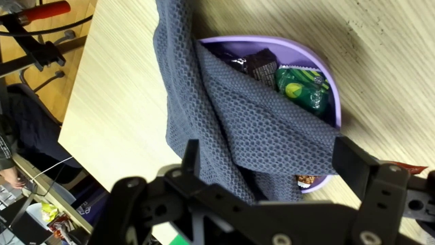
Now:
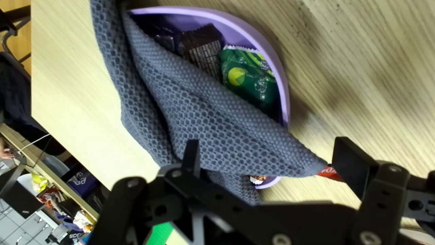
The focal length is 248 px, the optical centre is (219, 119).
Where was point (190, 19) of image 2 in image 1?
[247, 45]
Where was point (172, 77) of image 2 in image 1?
[240, 92]
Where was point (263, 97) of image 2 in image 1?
[317, 106]
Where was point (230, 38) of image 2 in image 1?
[284, 60]
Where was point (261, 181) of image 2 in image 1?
[308, 185]
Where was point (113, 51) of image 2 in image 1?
[189, 73]
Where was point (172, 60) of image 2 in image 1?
[242, 78]
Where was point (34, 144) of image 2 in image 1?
[45, 173]
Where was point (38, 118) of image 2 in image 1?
[66, 143]
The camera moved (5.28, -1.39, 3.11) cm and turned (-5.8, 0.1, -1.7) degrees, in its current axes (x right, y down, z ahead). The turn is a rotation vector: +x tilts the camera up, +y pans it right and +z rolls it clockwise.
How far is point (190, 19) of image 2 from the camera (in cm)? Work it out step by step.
Same point in image 1: (247, 45)
Lens distortion: small
Without the rotation = (247, 45) rotated by (5.8, -0.1, 1.7) degrees = (250, 18)
Parallax in x = 250 - 190 = 60 px
Pixels from centre = 250 - 219 = 31 px
Depth = (focal length * move right - pixels from centre * move ahead) / parallax = (248 * 5.28 - 31 * 3.11) / 60 = (1309.44 - 96.41) / 60 = 1213.03 / 60 = 20.2 cm
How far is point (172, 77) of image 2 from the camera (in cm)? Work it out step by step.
Same point in image 1: (240, 92)
Lens distortion: small
Without the rotation = (240, 92) rotated by (5.8, -0.1, 1.7) degrees = (241, 67)
Parallax in x = 241 - 172 = 69 px
Pixels from centre = 241 - 219 = 22 px
Depth = (focal length * move right - pixels from centre * move ahead) / parallax = (248 * 5.28 - 22 * 3.11) / 69 = (1309.44 - 68.42) / 69 = 1241.02 / 69 = 18.0 cm
